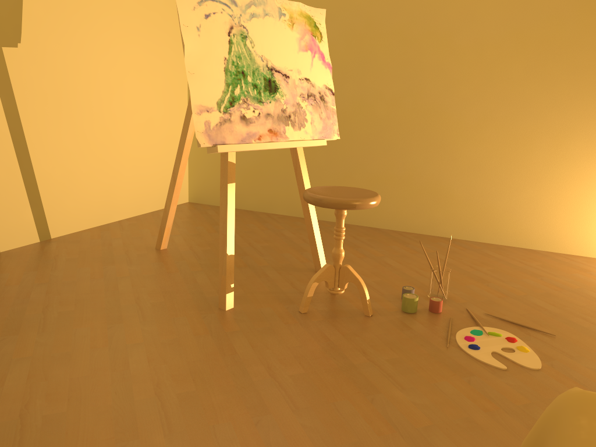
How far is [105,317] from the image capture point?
2.22 m

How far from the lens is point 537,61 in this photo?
3370 millimetres

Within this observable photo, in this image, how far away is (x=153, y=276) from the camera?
2.74 meters

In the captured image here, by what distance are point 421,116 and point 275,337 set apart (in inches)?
89.6

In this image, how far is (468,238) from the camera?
3.77 metres

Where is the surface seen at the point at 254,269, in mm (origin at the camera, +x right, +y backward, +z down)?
(-245, -2921, 262)

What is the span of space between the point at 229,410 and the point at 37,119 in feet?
7.87

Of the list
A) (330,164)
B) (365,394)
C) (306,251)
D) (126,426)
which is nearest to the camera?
(126,426)

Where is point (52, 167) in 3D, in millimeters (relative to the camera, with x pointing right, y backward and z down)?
(-1566, -3295, -359)

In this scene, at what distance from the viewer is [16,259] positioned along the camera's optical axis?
291 centimetres

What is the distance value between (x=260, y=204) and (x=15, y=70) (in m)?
2.07

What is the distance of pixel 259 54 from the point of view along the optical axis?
246 cm

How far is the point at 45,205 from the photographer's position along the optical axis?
3.28m

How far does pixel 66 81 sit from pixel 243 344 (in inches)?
89.5

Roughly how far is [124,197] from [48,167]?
0.74m

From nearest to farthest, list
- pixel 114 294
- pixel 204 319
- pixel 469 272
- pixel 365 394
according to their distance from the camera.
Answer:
pixel 365 394
pixel 204 319
pixel 114 294
pixel 469 272

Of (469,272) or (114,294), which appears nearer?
(114,294)

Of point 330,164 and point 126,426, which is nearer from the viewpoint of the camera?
point 126,426

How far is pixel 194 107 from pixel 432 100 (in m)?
2.11

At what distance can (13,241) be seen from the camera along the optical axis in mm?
3104

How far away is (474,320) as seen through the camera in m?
2.35

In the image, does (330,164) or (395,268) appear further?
(330,164)

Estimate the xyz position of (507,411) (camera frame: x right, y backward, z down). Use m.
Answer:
(0.67, -1.65, 0.60)
